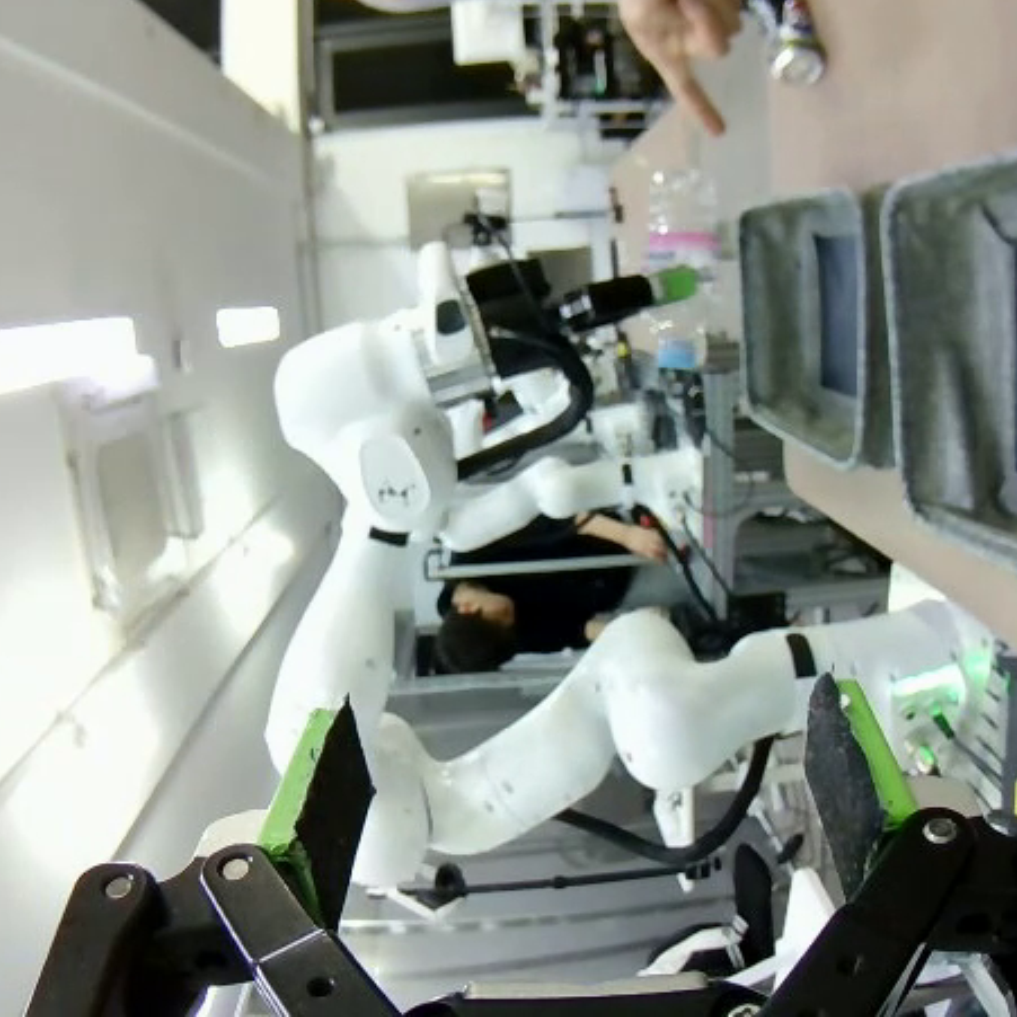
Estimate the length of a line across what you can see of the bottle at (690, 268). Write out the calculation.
Actual size ≈ 5.8 cm
Edge pixels: (645, 266), (715, 270)
Apparent size = sqrt((715 - 645)^2 + (270 - 266)^2) = 70 px
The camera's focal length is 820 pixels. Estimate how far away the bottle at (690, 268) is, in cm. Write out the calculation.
Distance = focal length * actual size / apparent size = 820 * 5.8 / 70 = 67.9 cm
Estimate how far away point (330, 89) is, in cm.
610.4
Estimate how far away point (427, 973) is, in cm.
320.3
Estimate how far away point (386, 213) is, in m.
6.22
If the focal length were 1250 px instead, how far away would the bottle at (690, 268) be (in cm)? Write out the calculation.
Distance = focal length * actual size / apparent size = 1250 * 5.8 / 70 = 103.6 cm
